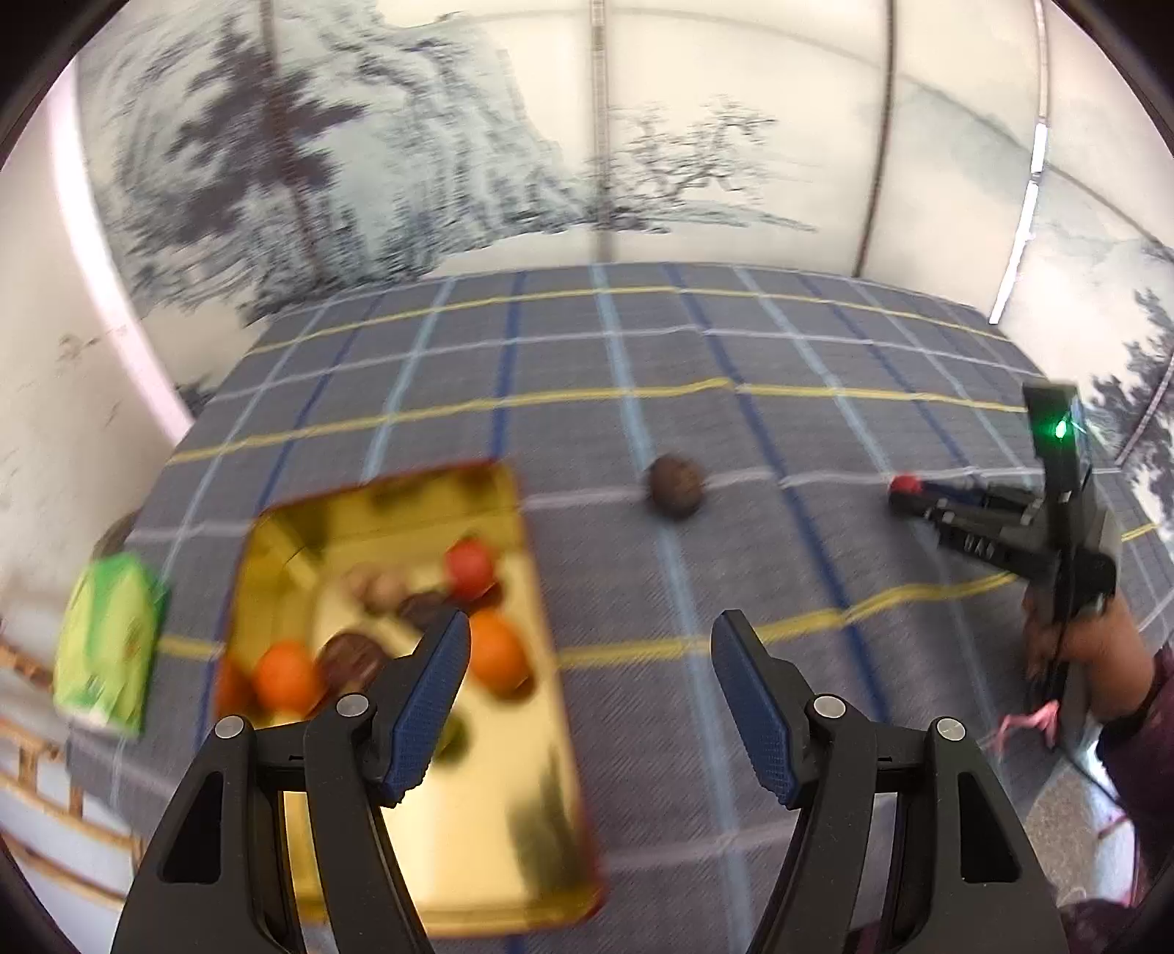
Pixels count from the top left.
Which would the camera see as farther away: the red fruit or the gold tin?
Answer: the red fruit
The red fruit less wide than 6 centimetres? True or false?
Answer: true
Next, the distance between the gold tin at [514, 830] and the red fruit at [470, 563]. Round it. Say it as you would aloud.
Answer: fourteen centimetres
